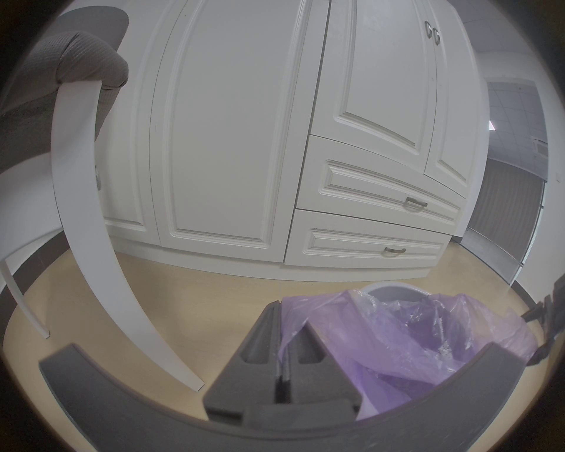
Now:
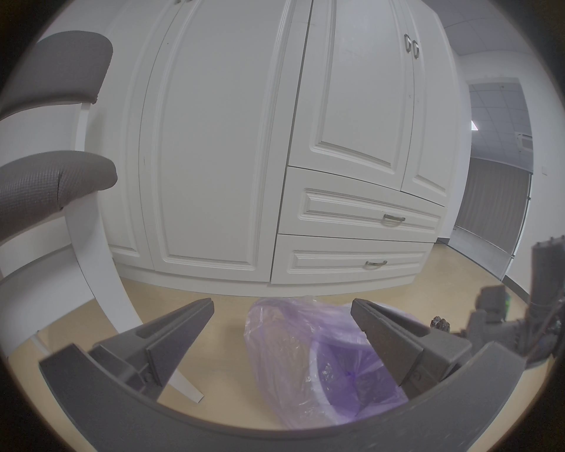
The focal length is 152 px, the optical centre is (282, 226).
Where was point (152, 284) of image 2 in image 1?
[158, 262]
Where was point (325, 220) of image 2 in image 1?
[346, 197]
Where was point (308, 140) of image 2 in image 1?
[332, 110]
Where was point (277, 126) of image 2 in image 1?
[300, 93]
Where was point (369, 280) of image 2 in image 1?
[386, 268]
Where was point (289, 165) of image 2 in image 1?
[311, 134]
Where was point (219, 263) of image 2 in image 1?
[230, 239]
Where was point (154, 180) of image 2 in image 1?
[165, 148]
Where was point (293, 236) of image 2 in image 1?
[312, 213]
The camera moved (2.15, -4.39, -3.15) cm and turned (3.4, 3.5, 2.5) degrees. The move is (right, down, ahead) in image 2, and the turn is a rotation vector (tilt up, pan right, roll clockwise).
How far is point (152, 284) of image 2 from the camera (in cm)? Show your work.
In image 1: (158, 262)
Lens distortion: too large to triangulate
Depth ≈ 44.1 cm
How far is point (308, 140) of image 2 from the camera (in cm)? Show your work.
In image 1: (332, 110)
Lens distortion: too large to triangulate
Depth ≈ 34.2 cm
